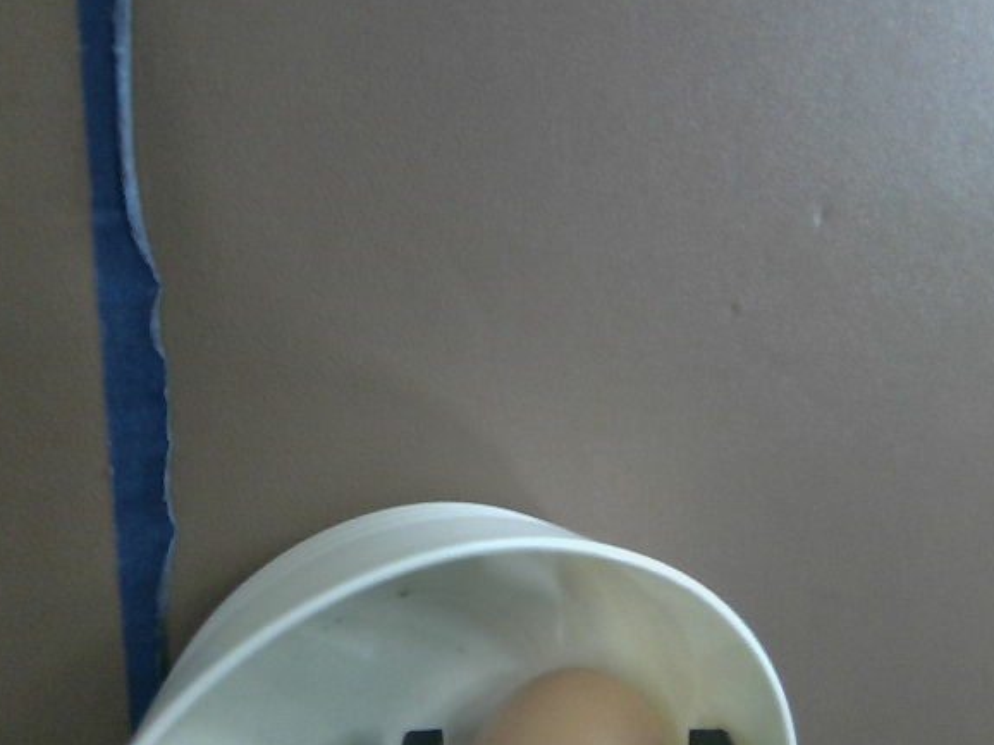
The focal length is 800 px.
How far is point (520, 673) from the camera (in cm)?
17.4
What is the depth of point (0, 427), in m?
0.131
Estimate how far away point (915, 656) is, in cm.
21.7
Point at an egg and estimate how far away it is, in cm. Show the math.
Pixel: (573, 708)
Opposite edges: (499, 708), (654, 708)
Span in pixels = 654 - 499 = 155 px
True span ≈ 3.5 cm
Depth = focal length · true span / span in pixels = 800 · 3.5 / 155 = 18.1 cm
